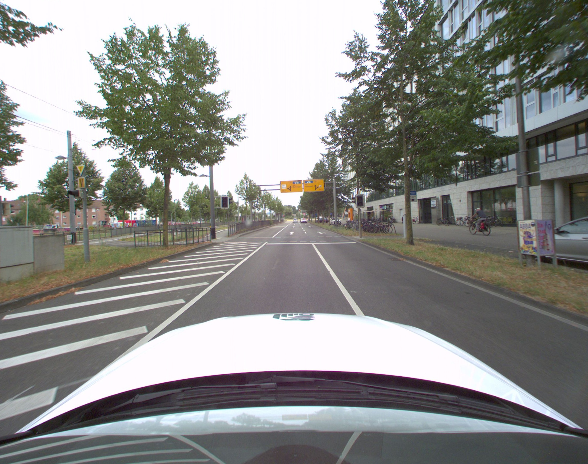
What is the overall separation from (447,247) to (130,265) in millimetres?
11999

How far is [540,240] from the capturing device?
252 inches

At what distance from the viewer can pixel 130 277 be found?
6.80 metres

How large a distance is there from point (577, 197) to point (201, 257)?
27132 mm

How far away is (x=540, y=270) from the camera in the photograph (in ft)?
20.5

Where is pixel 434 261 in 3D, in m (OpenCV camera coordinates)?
(4.24, 0.86, 7.73)

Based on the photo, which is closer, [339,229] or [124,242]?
[124,242]

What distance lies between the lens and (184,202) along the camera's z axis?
41.2 m

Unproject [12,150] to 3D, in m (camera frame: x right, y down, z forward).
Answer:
(-16.25, -4.67, 13.98)

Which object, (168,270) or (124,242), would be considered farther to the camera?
(124,242)

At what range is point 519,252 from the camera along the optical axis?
694cm

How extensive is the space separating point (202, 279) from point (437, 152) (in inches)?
394

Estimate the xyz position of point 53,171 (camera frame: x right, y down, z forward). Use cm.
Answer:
(-3089, -773, 3130)

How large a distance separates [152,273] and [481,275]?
846cm

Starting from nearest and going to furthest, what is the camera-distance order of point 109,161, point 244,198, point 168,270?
point 168,270 < point 109,161 < point 244,198

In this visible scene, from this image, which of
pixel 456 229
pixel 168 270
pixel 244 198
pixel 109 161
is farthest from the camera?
pixel 244 198

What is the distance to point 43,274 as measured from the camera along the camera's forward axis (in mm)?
6852

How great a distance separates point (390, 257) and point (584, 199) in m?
21.0

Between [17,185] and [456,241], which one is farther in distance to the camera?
[17,185]

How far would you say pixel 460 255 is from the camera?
851 cm

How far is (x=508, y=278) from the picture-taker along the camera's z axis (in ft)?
18.1

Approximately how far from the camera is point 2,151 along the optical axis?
1374 centimetres

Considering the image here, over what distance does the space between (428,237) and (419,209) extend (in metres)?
24.5
